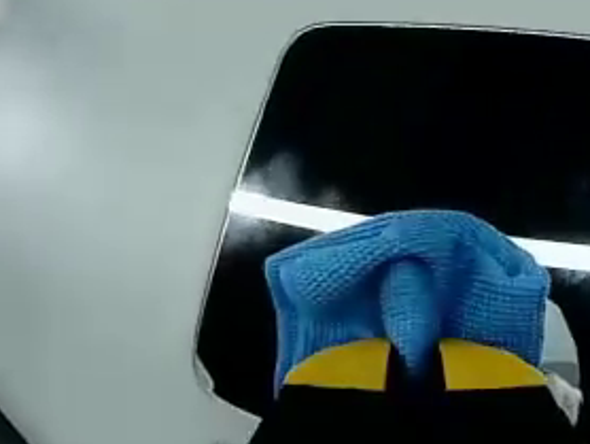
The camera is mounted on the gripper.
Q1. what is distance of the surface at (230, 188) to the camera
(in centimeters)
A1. The surface at (230, 188) sits about 18.8 cm away.

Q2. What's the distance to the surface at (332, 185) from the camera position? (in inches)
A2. Depth: 6.4 in.

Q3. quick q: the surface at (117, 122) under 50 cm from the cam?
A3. Yes

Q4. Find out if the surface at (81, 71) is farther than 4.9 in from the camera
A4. Yes

